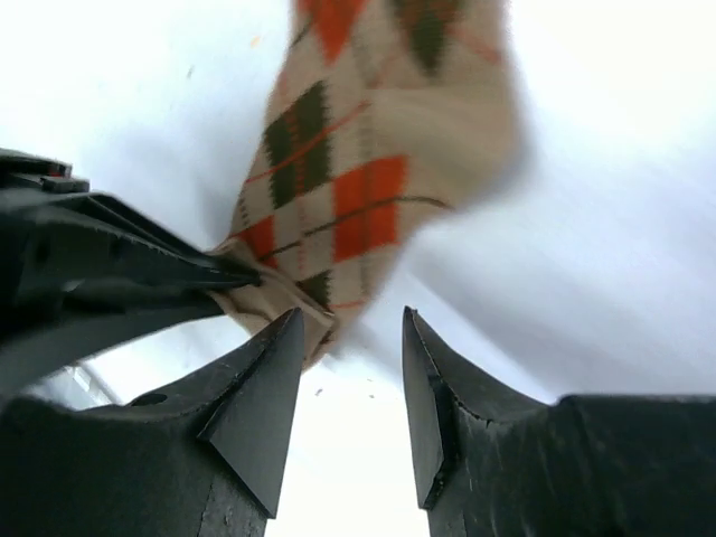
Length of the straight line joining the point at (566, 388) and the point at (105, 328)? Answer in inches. Around 6.7 in, point to point.
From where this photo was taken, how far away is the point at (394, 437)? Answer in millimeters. It's about 218 mm away.
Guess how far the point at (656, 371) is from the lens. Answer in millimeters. It's roughly 149 mm from the lens.
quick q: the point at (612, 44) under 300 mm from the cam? yes
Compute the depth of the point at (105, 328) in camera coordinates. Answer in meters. 0.151 m from the camera.
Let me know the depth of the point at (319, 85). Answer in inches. Estimated at 6.9 in.
